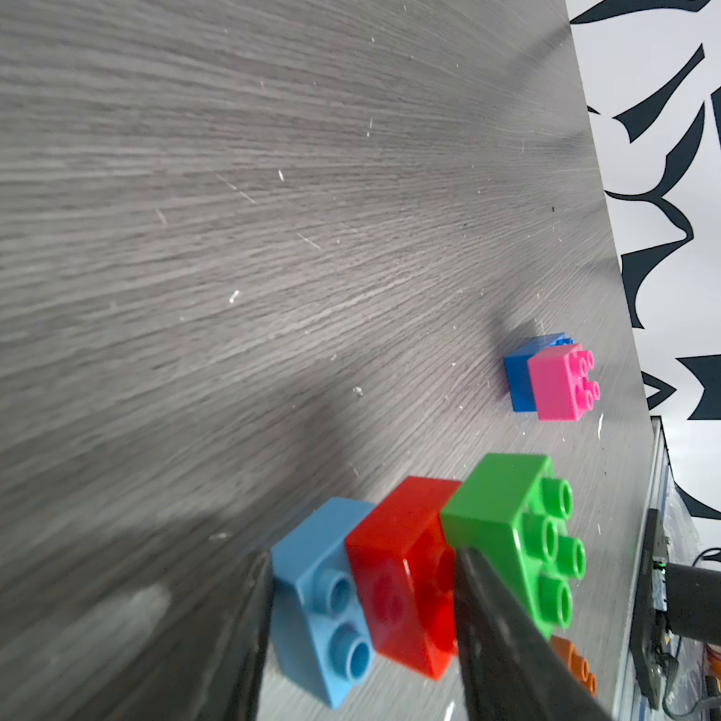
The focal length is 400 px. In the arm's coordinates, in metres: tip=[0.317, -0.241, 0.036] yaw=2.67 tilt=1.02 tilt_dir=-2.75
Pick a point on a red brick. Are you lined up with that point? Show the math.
Red brick: at (398, 581)
Where the gripper would land, going straight down: (353, 575)
Gap right in the image ≈ -0.003 m
Gap up in the image ≈ 0.002 m
Image right, in the arm's axes = (cos(yaw), sin(yaw)) = (cos(2.67), sin(2.67)) = (-0.891, 0.454)
Image up, in the arm's axes = (-sin(yaw), cos(yaw)) = (-0.454, -0.891)
Move = gap right · image right + gap up · image up = -0.003 · (-0.891, 0.454) + 0.002 · (-0.454, -0.891) = (0.002, -0.003) m
Target = tip + move = (0.317, -0.241) + (0.002, -0.003) = (0.319, -0.244) m
Distance to move = √(0.002² + (-0.003)²) = 0.004 m
Lined up (within 0.02 m)? 0.004 < 0.02, so yes
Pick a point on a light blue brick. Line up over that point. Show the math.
Light blue brick: at (317, 598)
Where the gripper would land, going straight down: (353, 575)
Gap right in the image ≈ -0.015 m
Gap up in the image ≈ -0.001 m
Image right, in the arm's axes = (cos(yaw), sin(yaw)) = (cos(2.67), sin(2.67)) = (-0.891, 0.454)
Image up, in the arm's axes = (-sin(yaw), cos(yaw)) = (-0.454, -0.891)
Move = gap right · image right + gap up · image up = -0.015 · (-0.891, 0.454) + (-0.001) · (-0.454, -0.891) = (0.014, -0.006) m
Target = tip + move = (0.317, -0.241) + (0.014, -0.006) = (0.331, -0.247) m
Distance to move = √(0.014² + (-0.006)²) = 0.015 m
Lined up before moving (within 0.02 m)? 0.015 < 0.02, so yes
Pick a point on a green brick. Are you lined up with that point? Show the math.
Green brick: at (510, 532)
Where the gripper would land, going straight down: (353, 575)
Gap right in the image ≈ 0.011 m
Gap up in the image ≈ 0.011 m
Image right, in the arm's axes = (cos(yaw), sin(yaw)) = (cos(2.67), sin(2.67)) = (-0.891, 0.454)
Image up, in the arm's axes = (-sin(yaw), cos(yaw)) = (-0.454, -0.891)
Move = gap right · image right + gap up · image up = 0.011 · (-0.891, 0.454) + 0.011 · (-0.454, -0.891) = (-0.015, -0.005) m
Target = tip + move = (0.317, -0.241) + (-0.015, -0.005) = (0.302, -0.246) m
Distance to move = √((-0.015)² + (-0.005)²) = 0.016 m
Lined up (within 0.02 m)? 0.016 < 0.02, so yes
